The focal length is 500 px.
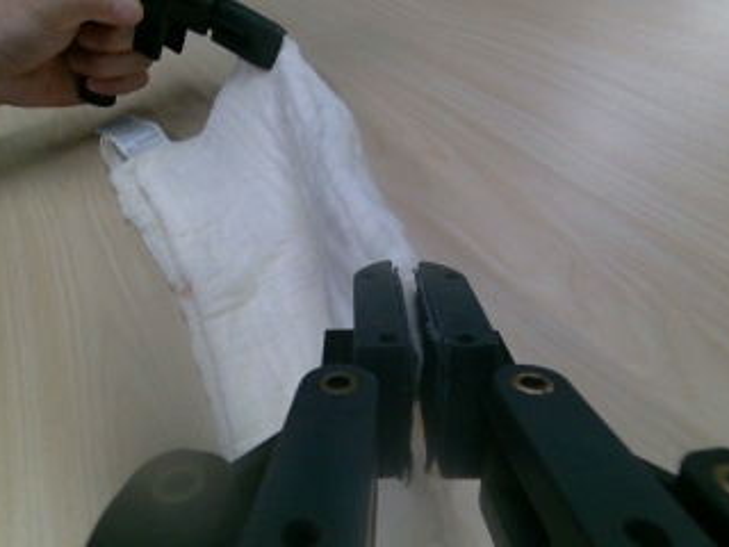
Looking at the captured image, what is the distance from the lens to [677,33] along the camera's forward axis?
305 millimetres

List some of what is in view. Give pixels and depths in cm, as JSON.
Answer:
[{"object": "towel", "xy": [256, 229], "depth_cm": 24.1}]

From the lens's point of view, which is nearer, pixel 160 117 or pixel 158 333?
pixel 158 333

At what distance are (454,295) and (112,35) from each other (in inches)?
11.97

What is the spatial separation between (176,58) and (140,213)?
0.739ft

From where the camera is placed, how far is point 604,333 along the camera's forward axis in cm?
17.9

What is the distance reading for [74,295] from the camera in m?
0.248

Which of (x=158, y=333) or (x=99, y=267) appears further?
(x=99, y=267)

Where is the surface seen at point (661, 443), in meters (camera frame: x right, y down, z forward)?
(0.091, 0.052, 0.152)

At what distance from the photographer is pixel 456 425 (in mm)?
77

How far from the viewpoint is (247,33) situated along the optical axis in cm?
28.7

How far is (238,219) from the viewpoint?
0.814 ft

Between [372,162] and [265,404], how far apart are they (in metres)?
0.149

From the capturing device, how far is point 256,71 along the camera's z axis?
0.985 feet

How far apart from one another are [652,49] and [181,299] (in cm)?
30.7

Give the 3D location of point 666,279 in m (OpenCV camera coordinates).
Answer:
(0.116, 0.002, 0.190)

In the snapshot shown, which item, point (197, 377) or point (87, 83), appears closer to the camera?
point (197, 377)

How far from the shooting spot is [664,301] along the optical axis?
0.184 meters
